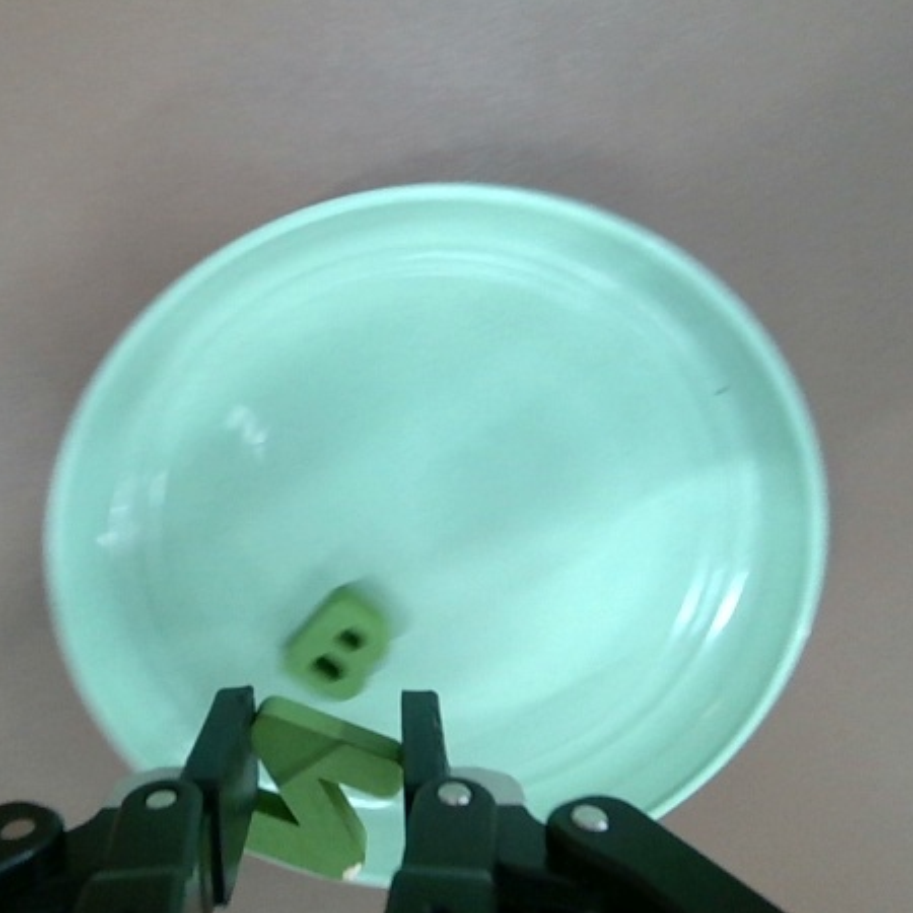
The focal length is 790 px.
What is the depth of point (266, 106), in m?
0.19
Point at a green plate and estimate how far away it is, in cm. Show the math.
Location: (479, 402)
Edge pixels: (64, 446), (825, 538)
Size in the image = √((825 − 64)² + (538 − 446)²) = 767 px
Physical size ≈ 19.1 cm
Depth = focal length × physical size / size in the image = 790 × 19.1 / 767 = 19.7 cm
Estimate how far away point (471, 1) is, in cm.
18.4
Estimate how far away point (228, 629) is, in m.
0.23
